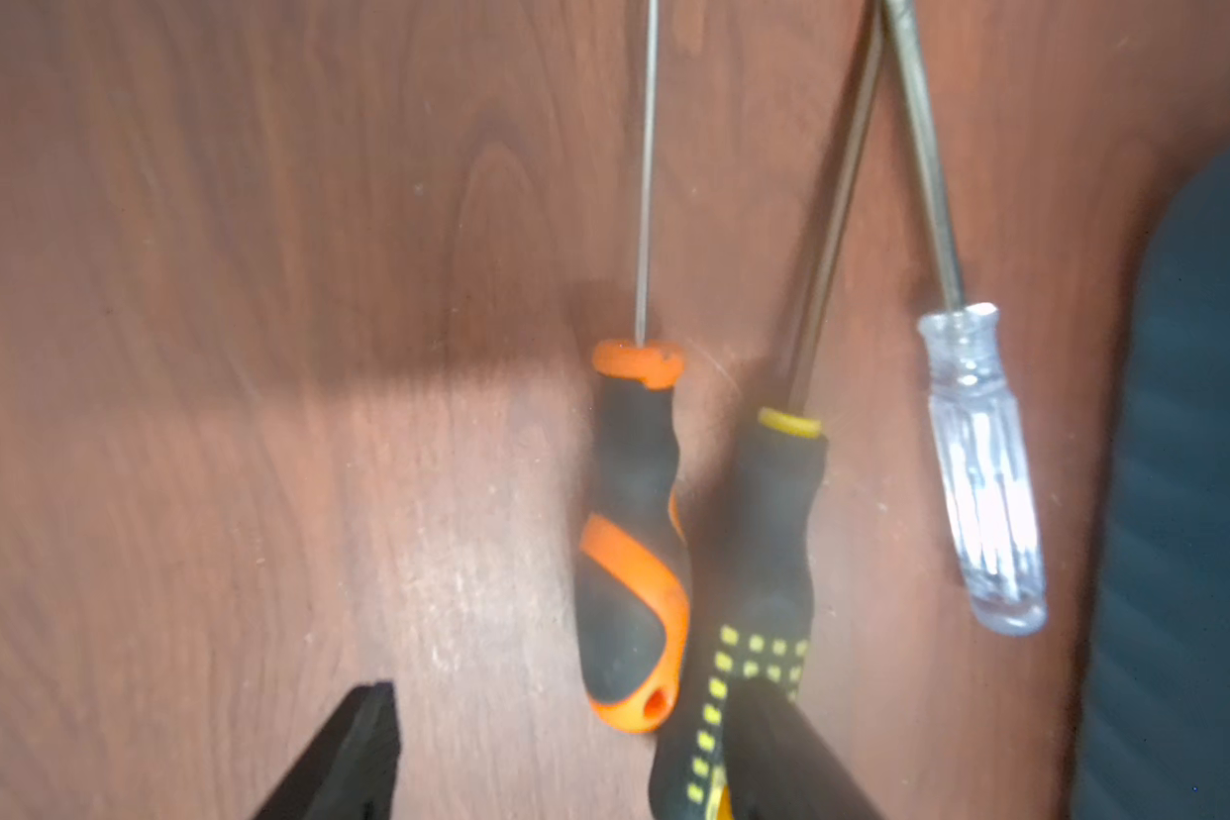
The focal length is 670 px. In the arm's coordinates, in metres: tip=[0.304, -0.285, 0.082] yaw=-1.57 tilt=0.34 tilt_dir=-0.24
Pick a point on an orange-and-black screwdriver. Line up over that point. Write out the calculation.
Orange-and-black screwdriver: at (636, 535)
Spot straight below the gripper: (548, 489)
Offset right in the image: about 0.018 m
Offset up in the image: about -0.003 m
Image right, in the arm's axes = (cos(yaw), sin(yaw)) = (cos(-1.57), sin(-1.57)) = (0.001, -1.000)
Image up, in the arm's axes = (-sin(yaw), cos(yaw)) = (1.000, 0.001)
Move = offset right * image right + offset up * image up = 0.018 * (0.001, -1.000) + (-0.003) * (1.000, 0.001) = (-0.003, -0.018) m
New position = tip + move = (0.304, -0.285) + (-0.003, -0.018) = (0.301, -0.303) m
Length of the move = sqrt((-0.003)^2 + (-0.018)^2) = 0.018 m
Lined up before the move (within 0.02 m)? 0.018 < 0.02, so yes
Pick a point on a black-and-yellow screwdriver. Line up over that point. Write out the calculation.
Black-and-yellow screwdriver: at (753, 587)
Spot straight below the gripper: (548, 489)
Offset right in the image: about 0.044 m
Offset up in the image: about -0.014 m
Image right, in the arm's axes = (cos(yaw), sin(yaw)) = (cos(-1.57), sin(-1.57)) = (0.001, -1.000)
Image up, in the arm's axes = (-sin(yaw), cos(yaw)) = (1.000, 0.001)
Move = offset right * image right + offset up * image up = 0.044 * (0.001, -1.000) + (-0.014) * (1.000, 0.001) = (-0.014, -0.044) m
New position = tip + move = (0.304, -0.285) + (-0.014, -0.044) = (0.290, -0.329) m
Length of the move = sqrt((-0.014)^2 + (-0.044)^2) = 0.046 m
Lined up before the move (within 0.02 m)? 0.046 >= 0.02, so no
